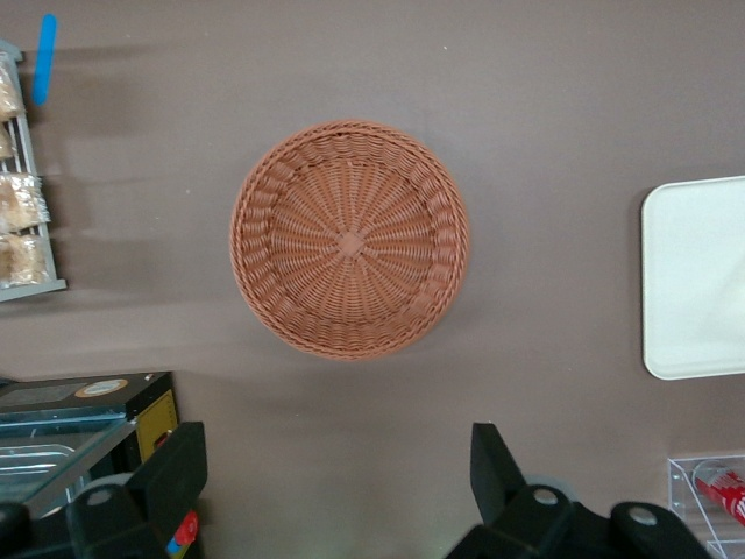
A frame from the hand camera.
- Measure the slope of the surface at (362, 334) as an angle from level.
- About 54 deg
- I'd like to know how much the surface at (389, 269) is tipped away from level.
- About 2 deg
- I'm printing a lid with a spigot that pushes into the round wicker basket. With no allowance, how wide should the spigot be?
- About 10.9 inches
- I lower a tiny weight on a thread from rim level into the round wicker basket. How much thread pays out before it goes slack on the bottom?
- About 1.9 inches
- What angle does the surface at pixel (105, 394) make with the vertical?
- About 1 deg
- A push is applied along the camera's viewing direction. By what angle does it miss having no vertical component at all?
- About 81 deg
